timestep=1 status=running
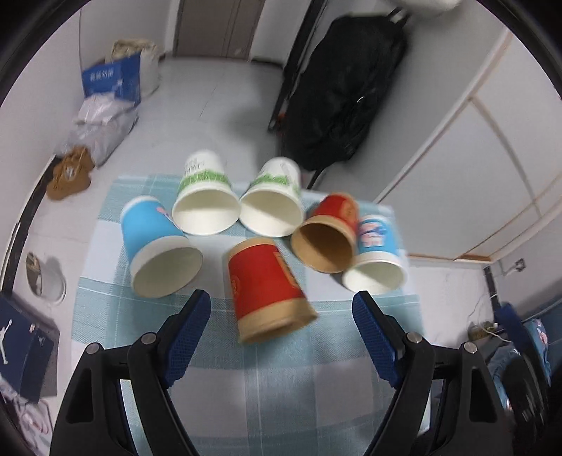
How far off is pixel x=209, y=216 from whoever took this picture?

25.3 centimeters

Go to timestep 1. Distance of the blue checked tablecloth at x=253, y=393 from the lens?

17.8 centimeters

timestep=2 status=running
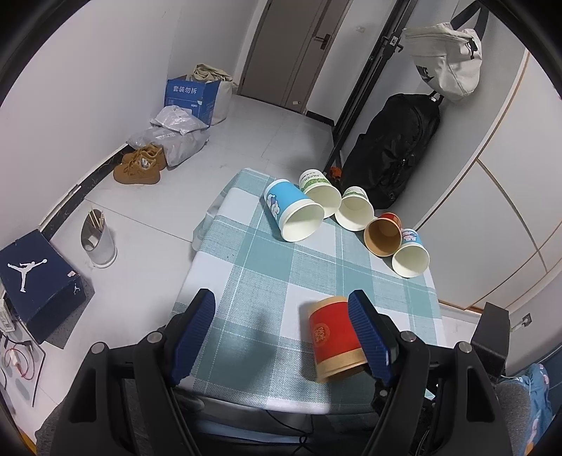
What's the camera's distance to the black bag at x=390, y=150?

54.3 centimeters

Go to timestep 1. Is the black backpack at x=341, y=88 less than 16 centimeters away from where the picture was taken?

No

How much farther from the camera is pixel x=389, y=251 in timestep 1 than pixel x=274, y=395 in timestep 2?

4.8 centimeters

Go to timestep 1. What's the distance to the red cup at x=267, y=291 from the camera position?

16.5 centimeters

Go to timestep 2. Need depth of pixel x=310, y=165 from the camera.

148.0 centimeters

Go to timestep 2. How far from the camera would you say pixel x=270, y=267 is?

28.9 centimeters

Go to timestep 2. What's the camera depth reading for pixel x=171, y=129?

100.6 centimeters

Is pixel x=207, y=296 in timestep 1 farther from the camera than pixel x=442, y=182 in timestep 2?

No

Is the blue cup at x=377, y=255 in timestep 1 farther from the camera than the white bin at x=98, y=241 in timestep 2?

No

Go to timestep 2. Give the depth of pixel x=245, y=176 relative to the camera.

40.2 centimeters

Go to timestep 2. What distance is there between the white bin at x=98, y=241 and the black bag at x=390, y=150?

92.4 centimeters

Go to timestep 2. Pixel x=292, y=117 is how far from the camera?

213.3 centimeters

